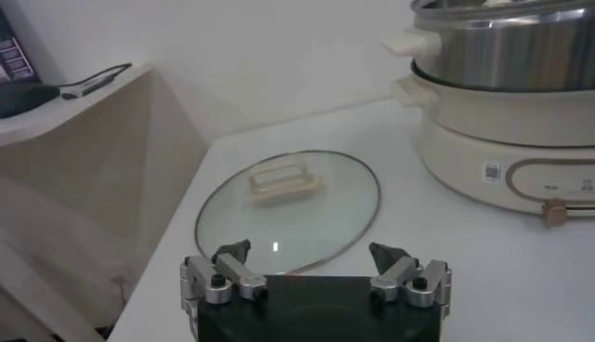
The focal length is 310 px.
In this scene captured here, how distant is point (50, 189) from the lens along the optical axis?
84.1cm

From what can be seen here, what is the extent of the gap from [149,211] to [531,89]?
90.6 cm

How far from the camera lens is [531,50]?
24.9 cm

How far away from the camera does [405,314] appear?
0.131 meters

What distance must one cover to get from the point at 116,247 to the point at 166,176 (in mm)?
348

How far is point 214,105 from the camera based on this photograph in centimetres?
71.4

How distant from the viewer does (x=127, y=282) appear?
1.045 meters

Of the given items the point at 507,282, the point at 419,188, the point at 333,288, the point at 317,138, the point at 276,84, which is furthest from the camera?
the point at 276,84

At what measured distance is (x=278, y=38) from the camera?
63.5cm

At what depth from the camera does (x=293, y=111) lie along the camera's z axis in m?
0.719

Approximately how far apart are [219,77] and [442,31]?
0.501 metres

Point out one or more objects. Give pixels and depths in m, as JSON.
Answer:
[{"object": "cover", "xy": [289, 199], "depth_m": 0.468}]

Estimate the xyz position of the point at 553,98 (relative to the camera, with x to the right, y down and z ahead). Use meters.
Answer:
(0.215, -0.063, 0.256)

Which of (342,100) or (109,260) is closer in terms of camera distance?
(342,100)

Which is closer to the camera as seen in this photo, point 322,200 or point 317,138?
point 322,200

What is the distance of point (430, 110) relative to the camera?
0.361 meters

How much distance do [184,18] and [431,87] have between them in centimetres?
51.8

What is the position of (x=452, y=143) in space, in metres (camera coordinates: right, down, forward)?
(0.181, -0.034, 0.360)
